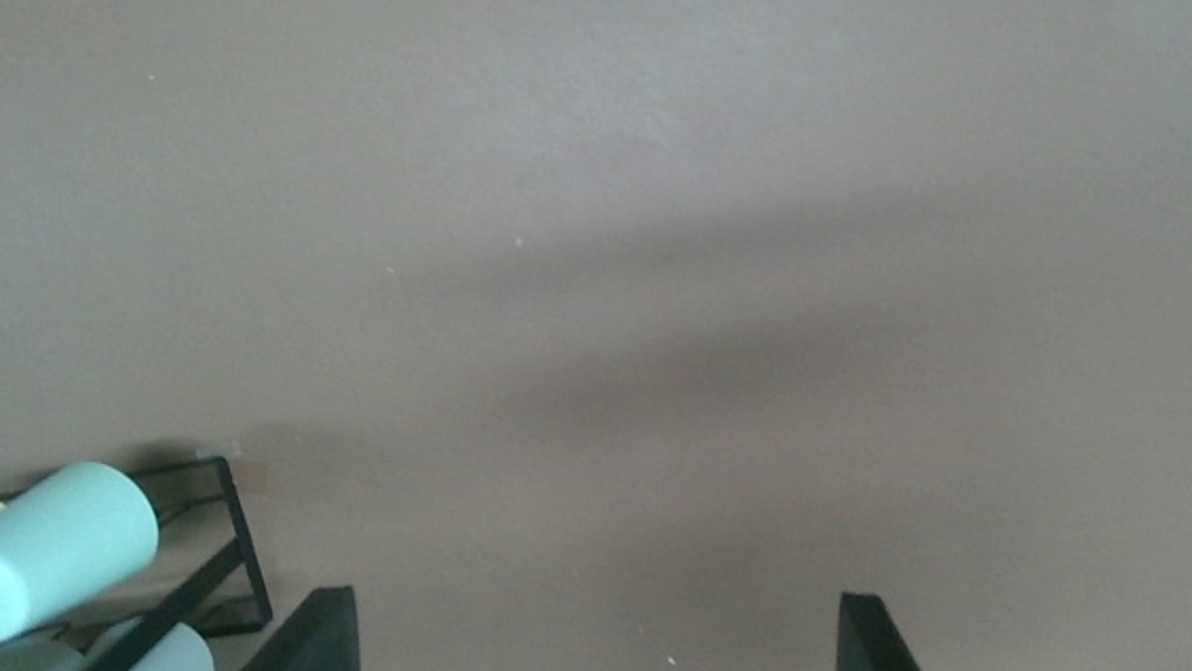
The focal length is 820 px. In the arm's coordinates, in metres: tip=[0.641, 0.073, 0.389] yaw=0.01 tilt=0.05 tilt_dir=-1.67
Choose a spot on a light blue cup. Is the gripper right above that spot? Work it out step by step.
Light blue cup: at (79, 530)
Going straight down, the gripper lands at: (640, 307)
Gap right in the image ≈ -0.307 m
Gap up in the image ≈ -0.100 m
Image right, in the arm's axes = (cos(yaw), sin(yaw)) = (cos(0.01), sin(0.01)) = (1.000, 0.010)
Image up, in the arm's axes = (-sin(yaw), cos(yaw)) = (-0.010, 1.000)
Move = gap right * image right + gap up * image up = -0.307 * (1.000, 0.010) + (-0.100) * (-0.010, 1.000) = (-0.306, -0.103) m
Target = tip + move = (0.641, 0.073) + (-0.306, -0.103) = (0.335, -0.030) m
Distance to move = sqrt((-0.306)^2 + (-0.103)^2) = 0.323 m
Lined up (within 0.02 m)? 0.323 >= 0.02, so no
